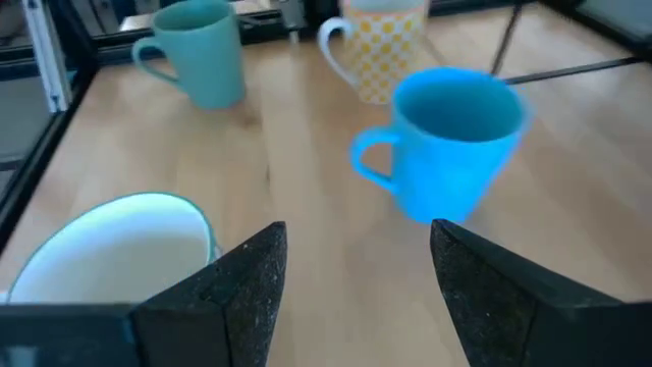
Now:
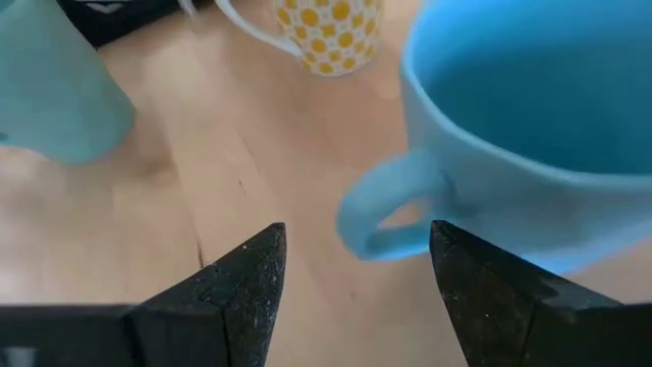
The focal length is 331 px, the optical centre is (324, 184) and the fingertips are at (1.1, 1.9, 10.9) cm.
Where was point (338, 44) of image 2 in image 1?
[379, 85]
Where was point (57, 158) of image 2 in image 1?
[196, 102]
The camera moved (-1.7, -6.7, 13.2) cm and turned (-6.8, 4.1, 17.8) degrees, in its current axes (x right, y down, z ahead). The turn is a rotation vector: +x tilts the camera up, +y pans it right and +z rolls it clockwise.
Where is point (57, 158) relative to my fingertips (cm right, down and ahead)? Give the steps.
Same point in image 1: (196, 102)
Lens distortion: small
Corrected for the turn = (196, 102) rotated by (6.8, -4.1, -17.8) degrees = (137, 106)
Disparity in x = 137 - 57 = 80 px
Pixels from centre = 137 - 324 = -187 px
Depth = (focal length × move right - pixels from centre × move ahead) / disparity = (331 × (-1.7) - (-187) × 13.2) / 80 = (-562.7 - (-2468.4)) / 80 = 1905.7 / 80 = 23.8 cm
Right of the camera ≈ -19.4 cm
Down from the camera ≈ -1.9 cm
From the fingertips = (right, down, depth) - fingertips = (-19.4, -1.9, 23.8) - (1.1, 1.9, 10.9) = (-20.5, -3.8, 12.9) cm
Between the fingers? no
